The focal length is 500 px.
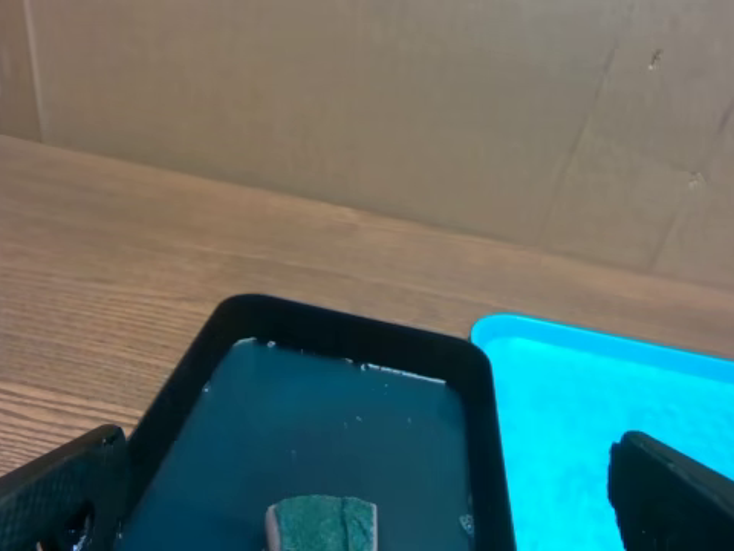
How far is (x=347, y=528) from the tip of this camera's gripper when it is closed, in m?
0.152

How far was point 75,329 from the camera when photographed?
0.345 metres

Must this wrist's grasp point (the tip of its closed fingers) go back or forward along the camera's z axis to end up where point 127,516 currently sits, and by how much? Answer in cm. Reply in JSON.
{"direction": "forward", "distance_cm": 14.0}

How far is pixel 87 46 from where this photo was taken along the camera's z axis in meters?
0.573

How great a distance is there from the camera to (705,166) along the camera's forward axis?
1.790 feet

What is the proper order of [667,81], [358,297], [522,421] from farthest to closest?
[667,81], [358,297], [522,421]

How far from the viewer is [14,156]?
0.570 meters

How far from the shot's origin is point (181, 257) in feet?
1.474

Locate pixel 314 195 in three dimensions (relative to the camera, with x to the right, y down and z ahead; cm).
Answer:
(-6.6, -10.0, 62.1)

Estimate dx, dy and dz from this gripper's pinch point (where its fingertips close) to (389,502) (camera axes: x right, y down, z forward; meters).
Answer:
(0.012, 0.089, 0.173)

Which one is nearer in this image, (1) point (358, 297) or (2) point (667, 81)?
(1) point (358, 297)

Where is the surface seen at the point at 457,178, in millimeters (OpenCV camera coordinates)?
(108, -115, 588)

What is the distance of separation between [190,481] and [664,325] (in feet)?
1.555

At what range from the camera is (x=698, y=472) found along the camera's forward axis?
74mm

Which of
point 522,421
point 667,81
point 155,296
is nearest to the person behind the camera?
point 522,421

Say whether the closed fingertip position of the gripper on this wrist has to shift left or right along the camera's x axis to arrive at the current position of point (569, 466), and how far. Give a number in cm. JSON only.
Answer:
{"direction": "right", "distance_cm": 13.1}

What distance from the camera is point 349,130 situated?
578 mm

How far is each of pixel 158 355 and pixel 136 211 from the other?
0.227m

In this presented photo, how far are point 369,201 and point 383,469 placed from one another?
387mm

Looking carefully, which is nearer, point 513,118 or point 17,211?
point 17,211

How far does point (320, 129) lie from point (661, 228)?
1.384 ft

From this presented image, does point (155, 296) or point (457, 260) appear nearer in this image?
point (155, 296)

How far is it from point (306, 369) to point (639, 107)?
17.84 inches

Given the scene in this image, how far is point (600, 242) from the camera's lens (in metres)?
0.602

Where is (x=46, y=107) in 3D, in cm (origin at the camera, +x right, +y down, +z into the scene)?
(-39.6, -20.7, 61.4)

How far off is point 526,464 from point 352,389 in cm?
12.2

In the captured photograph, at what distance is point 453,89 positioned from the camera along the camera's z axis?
0.543 metres
